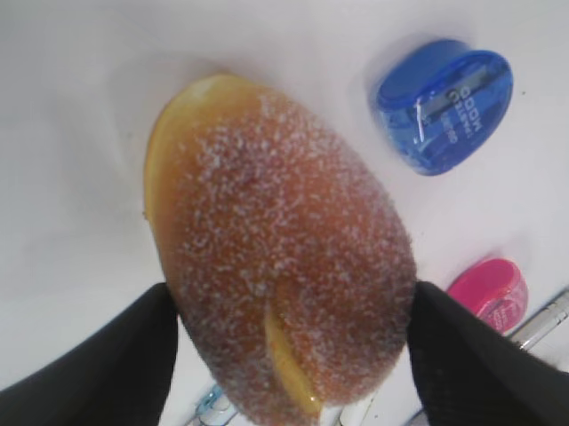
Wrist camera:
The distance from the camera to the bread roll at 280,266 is 9cm.
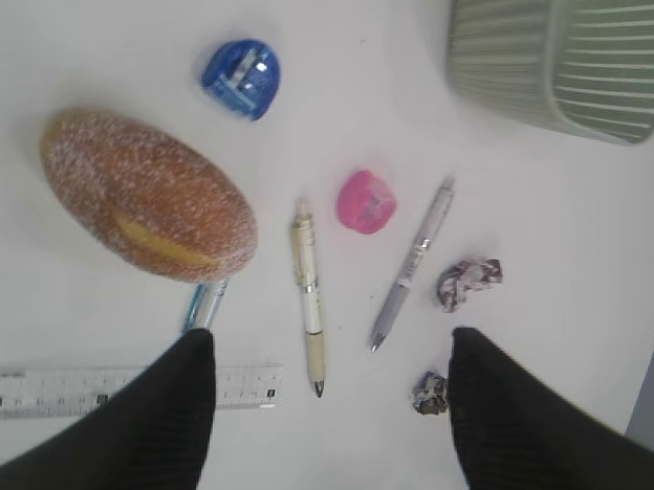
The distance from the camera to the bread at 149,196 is 22cm.
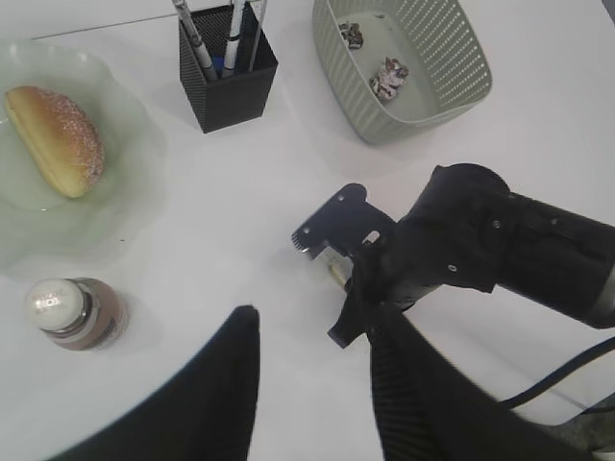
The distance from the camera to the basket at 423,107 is 61cm.
